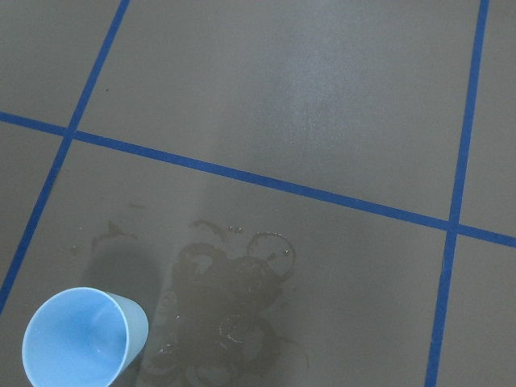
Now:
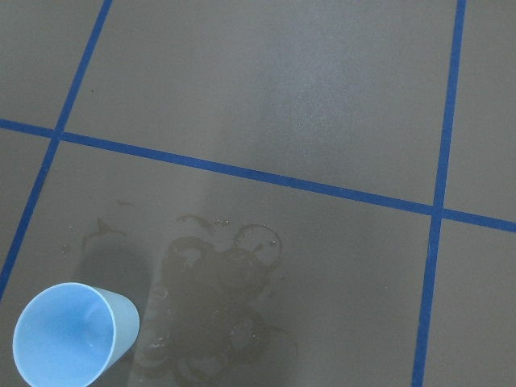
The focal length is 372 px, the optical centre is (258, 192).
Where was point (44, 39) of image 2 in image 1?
[60, 36]
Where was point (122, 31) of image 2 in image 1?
[139, 31]
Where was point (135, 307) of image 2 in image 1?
[145, 313]
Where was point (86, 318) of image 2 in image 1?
[94, 323]
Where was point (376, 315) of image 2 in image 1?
[388, 330]
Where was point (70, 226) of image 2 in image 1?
[80, 228]
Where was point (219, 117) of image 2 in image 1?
[235, 122]
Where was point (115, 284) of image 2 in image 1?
[125, 288]
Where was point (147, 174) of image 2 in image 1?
[161, 177]
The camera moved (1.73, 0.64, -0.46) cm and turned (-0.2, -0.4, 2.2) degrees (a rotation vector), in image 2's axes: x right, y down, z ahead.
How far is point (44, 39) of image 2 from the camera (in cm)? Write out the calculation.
Match in image 1: (60, 36)
Lens distortion: small
Without the rotation = (60, 36) rotated by (0.2, 0.4, -2.2) degrees = (57, 43)
Shift in x = 57 - 44 = 13 px
Pixels from centre = 57 - 258 = -201 px
Depth = (focal length · move right - pixels from centre · move ahead) / shift = (372 · 1.73 - (-201) · (-0.46)) / 13 = (643.56 - 92.46) / 13 = 551.1 / 13 = 42.4 cm
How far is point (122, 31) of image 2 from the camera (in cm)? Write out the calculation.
Match in image 1: (139, 31)
Lens distortion: small
Without the rotation = (139, 31) rotated by (0.2, 0.4, -2.2) degrees = (136, 34)
Shift in x = 136 - 122 = 14 px
Pixels from centre = 136 - 258 = -122 px
Depth = (focal length · move right - pixels from centre · move ahead) / shift = (372 · 1.73 - (-122) · (-0.46)) / 14 = (643.56 - 56.12) / 14 = 587.44 / 14 = 42.0 cm
